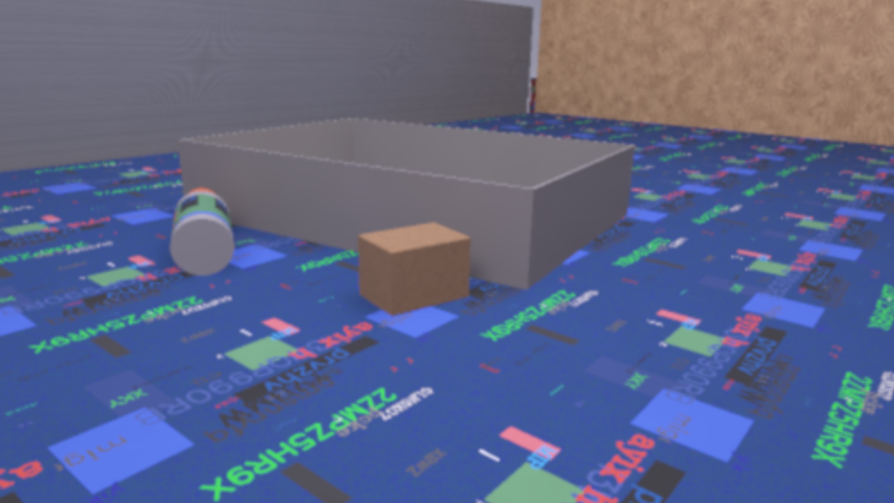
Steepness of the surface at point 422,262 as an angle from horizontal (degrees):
90
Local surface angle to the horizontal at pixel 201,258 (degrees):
90
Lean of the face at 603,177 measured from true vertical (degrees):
0
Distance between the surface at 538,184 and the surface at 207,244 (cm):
37
